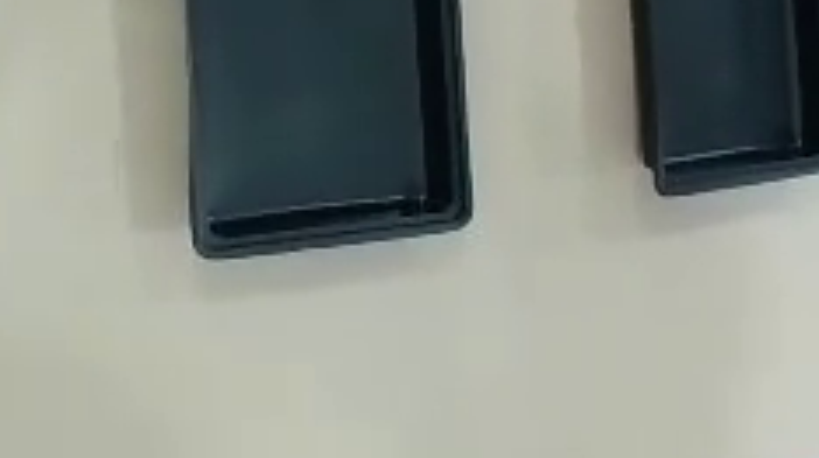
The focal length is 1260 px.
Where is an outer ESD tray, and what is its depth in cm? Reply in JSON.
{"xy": [323, 40], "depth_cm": 60.3}
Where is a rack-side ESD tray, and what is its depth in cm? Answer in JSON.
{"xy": [729, 12], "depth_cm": 66.9}
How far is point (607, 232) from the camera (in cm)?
65.6
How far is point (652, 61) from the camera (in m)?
0.63
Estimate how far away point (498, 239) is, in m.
0.64
